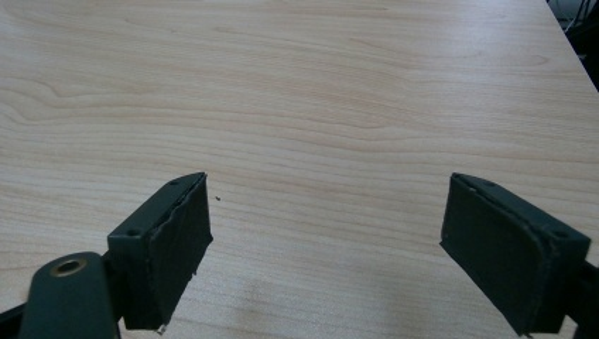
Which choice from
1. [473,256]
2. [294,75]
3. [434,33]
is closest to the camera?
[473,256]

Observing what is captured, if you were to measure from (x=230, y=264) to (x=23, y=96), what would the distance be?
0.20 metres

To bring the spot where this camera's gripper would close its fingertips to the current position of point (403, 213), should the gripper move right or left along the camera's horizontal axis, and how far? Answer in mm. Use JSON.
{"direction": "right", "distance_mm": 39}

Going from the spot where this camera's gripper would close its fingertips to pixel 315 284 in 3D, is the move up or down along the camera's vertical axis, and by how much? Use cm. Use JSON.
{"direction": "down", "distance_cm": 3.7}

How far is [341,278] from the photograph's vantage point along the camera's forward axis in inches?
4.83

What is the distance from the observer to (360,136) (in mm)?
171

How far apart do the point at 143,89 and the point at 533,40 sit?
0.934ft

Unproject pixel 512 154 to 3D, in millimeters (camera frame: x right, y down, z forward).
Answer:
(112, -8, 159)

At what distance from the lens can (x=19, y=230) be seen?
14.2 centimetres

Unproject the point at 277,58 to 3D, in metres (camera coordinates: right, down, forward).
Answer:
(-0.015, -0.082, 0.224)

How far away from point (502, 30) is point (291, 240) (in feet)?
0.79

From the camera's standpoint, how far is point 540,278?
0.06m

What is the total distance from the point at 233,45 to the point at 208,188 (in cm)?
13.5

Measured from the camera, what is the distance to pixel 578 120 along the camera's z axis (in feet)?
0.57

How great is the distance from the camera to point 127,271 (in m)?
0.07

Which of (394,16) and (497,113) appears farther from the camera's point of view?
(394,16)

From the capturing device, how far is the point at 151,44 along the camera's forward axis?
9.64 inches

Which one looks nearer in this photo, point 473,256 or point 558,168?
point 473,256

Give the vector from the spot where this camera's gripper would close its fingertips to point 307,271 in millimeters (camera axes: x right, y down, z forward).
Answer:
(-5, 33, 12)

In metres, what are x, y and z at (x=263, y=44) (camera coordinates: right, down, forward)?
(-0.027, -0.098, 0.238)

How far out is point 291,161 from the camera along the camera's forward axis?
0.530 ft

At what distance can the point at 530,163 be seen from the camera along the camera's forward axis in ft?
0.51

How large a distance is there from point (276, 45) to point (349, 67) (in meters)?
0.06

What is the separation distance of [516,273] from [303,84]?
0.539ft

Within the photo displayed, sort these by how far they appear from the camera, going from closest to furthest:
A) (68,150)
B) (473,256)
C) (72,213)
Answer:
1. (473,256)
2. (72,213)
3. (68,150)

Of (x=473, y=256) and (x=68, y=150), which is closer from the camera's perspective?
(x=473, y=256)

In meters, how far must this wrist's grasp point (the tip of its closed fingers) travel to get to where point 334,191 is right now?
0.04
